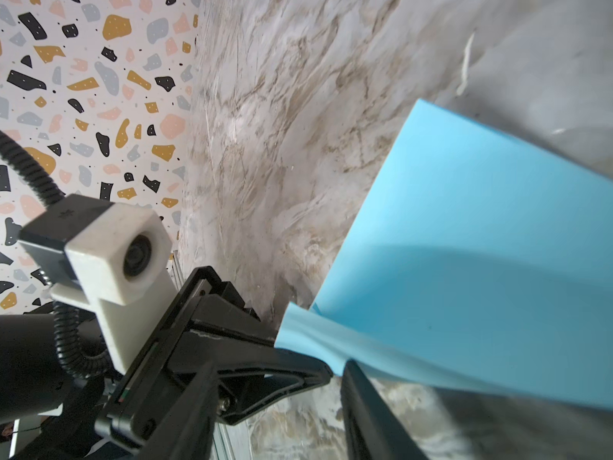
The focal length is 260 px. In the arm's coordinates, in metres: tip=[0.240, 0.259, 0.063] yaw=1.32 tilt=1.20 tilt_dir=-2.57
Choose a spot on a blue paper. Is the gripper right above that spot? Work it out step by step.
Blue paper: pixel (490, 273)
Spot straight below the gripper: (368, 358)
Gap right in the picture: about 0.054 m
Gap up in the picture: about 0.032 m
Picture right, in the arm's axes = (cos(yaw), sin(yaw)) = (cos(1.32), sin(1.32)) = (0.248, 0.969)
Picture up, in the arm's axes = (-sin(yaw), cos(yaw)) = (-0.969, 0.248)
Move = gap right * picture right + gap up * picture up = 0.054 * (0.248, 0.969) + 0.032 * (-0.969, 0.248) = (-0.018, 0.060) m
New position = tip + move = (0.240, 0.259) + (-0.018, 0.060) = (0.222, 0.319) m
Length of the move = sqrt((-0.018)^2 + 0.060^2) = 0.063 m
Lined up (within 0.02 m)? 0.063 >= 0.02, so no
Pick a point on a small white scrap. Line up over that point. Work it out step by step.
Small white scrap: pixel (467, 50)
Spot straight below the gripper: (368, 358)
Gap right in the picture: about 0.058 m
Gap up in the picture: about 0.101 m
Picture right, in the arm's axes = (cos(yaw), sin(yaw)) = (cos(1.32), sin(1.32)) = (0.248, 0.969)
Picture up, in the arm's axes = (-sin(yaw), cos(yaw)) = (-0.969, 0.248)
Move = gap right * picture right + gap up * picture up = 0.058 * (0.248, 0.969) + 0.101 * (-0.969, 0.248) = (-0.083, 0.081) m
New position = tip + move = (0.240, 0.259) + (-0.083, 0.081) = (0.157, 0.340) m
Length of the move = sqrt((-0.083)^2 + 0.081^2) = 0.116 m
Lined up before moving (within 0.02 m)? 0.116 >= 0.02, so no
